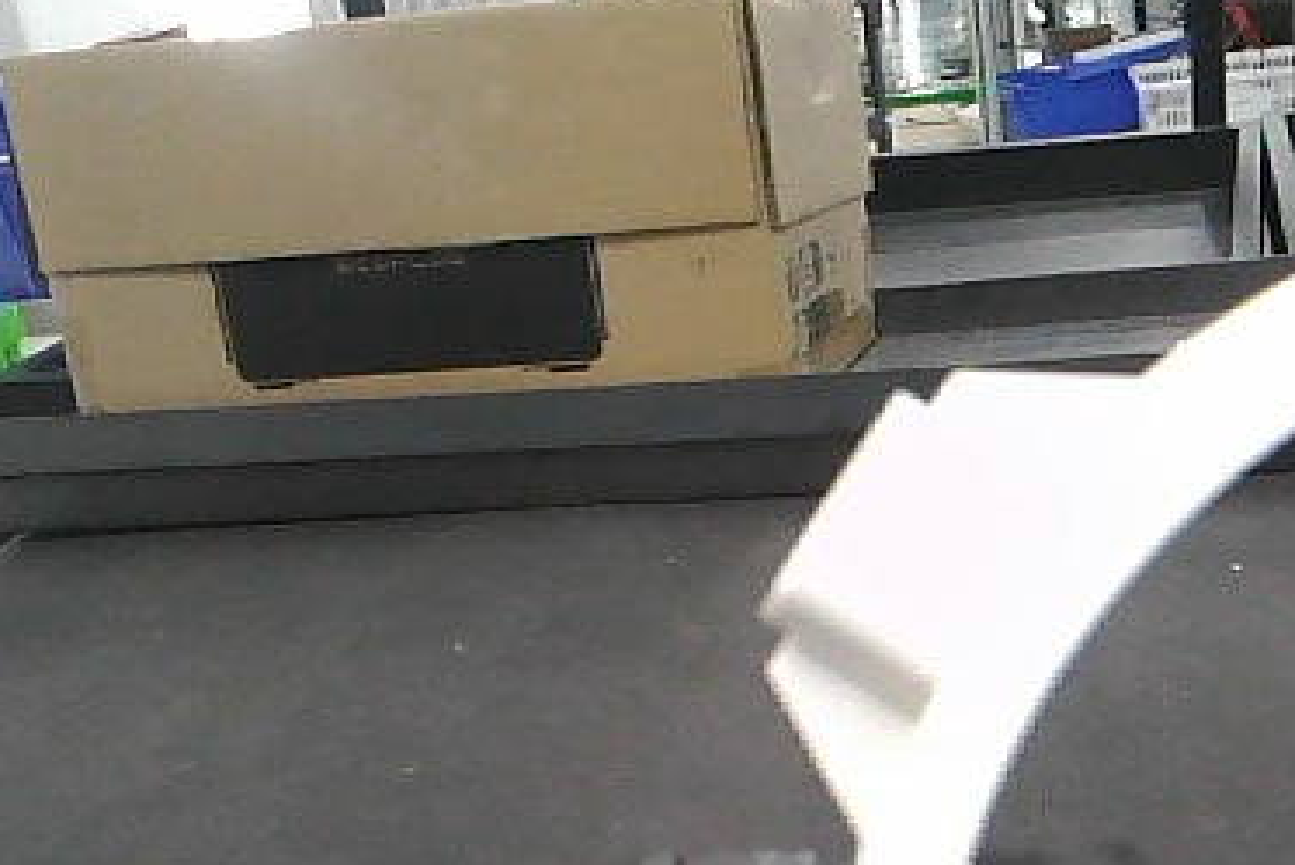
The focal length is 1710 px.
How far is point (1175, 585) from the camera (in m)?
0.836
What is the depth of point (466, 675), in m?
0.855
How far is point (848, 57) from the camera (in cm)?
107.5
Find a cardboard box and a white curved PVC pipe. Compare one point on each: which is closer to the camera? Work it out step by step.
Cardboard box: pixel (588, 192), depth ≈ 97.0 cm
White curved PVC pipe: pixel (998, 512), depth ≈ 10.7 cm
Depths: 10.7 < 97.0
Closer to the camera: white curved PVC pipe
